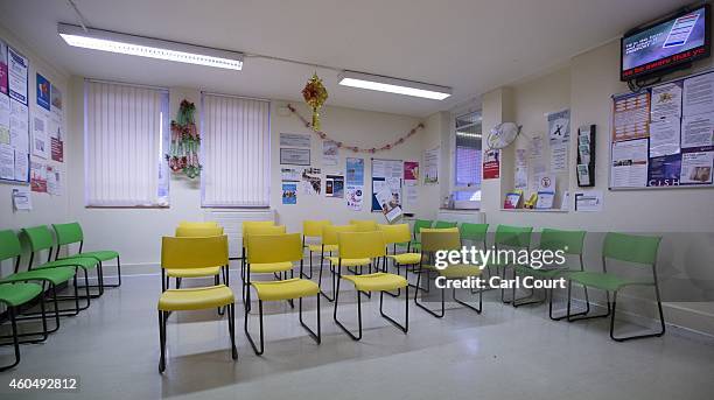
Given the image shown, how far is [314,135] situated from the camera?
5555mm

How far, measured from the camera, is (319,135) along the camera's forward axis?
18.3 feet

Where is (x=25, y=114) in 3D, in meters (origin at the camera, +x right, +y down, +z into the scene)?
(-3.44, -0.88, 3.44)

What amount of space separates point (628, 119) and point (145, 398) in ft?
14.7

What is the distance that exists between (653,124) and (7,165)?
6018 millimetres

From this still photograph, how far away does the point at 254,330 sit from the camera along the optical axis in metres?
2.90

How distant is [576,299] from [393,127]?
3.86 metres

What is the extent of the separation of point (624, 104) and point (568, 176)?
971mm

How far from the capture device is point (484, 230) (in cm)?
431

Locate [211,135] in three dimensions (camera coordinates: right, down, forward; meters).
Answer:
(-2.21, -0.97, 5.03)

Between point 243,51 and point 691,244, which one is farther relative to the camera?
point 243,51

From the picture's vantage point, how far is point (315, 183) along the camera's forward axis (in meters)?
5.56

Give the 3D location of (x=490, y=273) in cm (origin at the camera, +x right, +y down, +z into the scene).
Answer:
(178, 98, 442)

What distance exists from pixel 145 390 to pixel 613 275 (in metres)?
3.82

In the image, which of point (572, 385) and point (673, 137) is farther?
point (673, 137)

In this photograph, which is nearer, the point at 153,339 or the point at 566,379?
the point at 566,379

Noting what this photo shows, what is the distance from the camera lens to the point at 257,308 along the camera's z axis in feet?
11.5

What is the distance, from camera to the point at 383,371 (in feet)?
7.28

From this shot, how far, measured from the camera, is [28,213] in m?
3.50

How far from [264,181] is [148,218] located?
5.57 ft

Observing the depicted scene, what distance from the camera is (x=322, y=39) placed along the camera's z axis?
336cm

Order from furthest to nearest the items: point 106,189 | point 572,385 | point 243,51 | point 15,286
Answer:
point 106,189
point 243,51
point 15,286
point 572,385

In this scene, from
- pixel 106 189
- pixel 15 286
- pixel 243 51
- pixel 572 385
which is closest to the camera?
pixel 572 385
